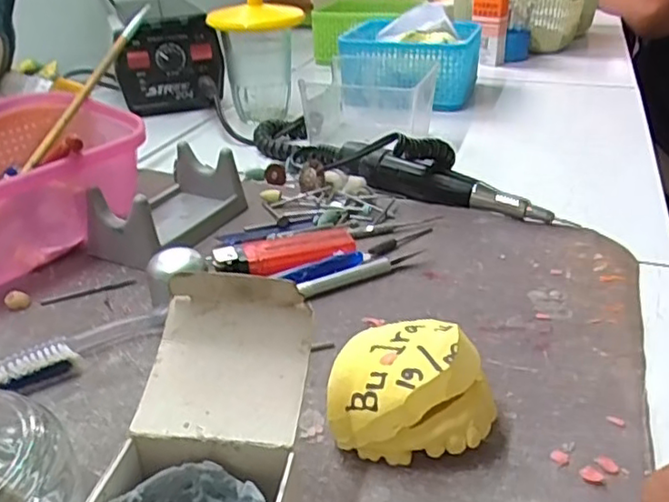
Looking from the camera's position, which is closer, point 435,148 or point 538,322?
point 538,322

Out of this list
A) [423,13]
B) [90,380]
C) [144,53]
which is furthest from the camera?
[423,13]

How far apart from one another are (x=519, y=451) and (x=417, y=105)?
364 millimetres

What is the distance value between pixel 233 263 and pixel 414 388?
0.155m

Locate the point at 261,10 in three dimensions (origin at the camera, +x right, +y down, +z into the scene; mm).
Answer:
(-64, -211, 555)

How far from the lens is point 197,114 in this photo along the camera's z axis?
24.44 inches

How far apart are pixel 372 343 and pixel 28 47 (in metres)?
0.703

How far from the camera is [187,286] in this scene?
0.223 m

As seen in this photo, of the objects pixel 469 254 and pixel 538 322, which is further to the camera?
pixel 469 254

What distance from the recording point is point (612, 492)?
218mm

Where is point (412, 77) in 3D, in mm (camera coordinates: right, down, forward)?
(73, -163, 596)

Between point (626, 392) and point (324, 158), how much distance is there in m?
0.285

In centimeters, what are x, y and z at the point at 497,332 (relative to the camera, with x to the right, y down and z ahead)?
(7.7, 3.8, 29.9)

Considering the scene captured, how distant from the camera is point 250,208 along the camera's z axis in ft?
1.412

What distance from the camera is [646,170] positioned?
93.4 centimetres

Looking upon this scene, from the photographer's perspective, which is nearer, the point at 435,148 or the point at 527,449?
the point at 527,449

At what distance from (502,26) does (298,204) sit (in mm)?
451

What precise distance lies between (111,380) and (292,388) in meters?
0.111

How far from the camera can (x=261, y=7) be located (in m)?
0.553

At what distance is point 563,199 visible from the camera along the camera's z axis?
0.978 meters

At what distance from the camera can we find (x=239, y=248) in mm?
350

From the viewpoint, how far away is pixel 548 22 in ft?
2.734

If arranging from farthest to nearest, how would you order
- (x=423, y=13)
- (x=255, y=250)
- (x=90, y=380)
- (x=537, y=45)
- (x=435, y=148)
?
(x=537, y=45), (x=423, y=13), (x=435, y=148), (x=255, y=250), (x=90, y=380)
